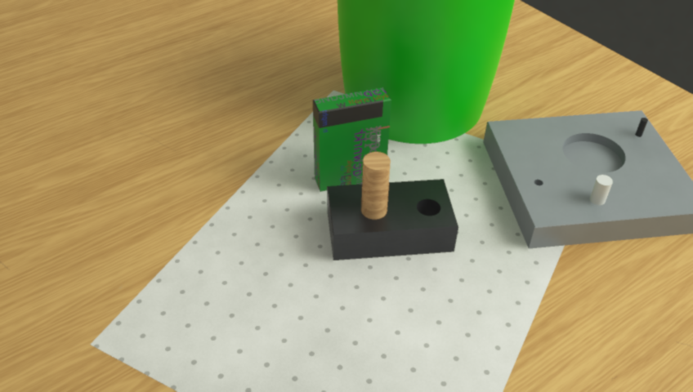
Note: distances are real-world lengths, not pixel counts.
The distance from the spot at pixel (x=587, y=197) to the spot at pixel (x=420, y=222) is 11.4 cm.
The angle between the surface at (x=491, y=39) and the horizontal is 88 deg.
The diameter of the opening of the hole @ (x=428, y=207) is 1.5 cm.
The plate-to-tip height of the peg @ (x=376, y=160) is 4.1 cm.
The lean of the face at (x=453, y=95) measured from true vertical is 5 deg.
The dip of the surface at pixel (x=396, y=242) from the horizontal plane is 90 deg.
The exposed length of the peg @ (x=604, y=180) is 1.7 cm.
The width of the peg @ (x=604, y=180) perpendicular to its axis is 1.0 cm.
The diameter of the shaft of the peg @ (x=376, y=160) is 1.6 cm.
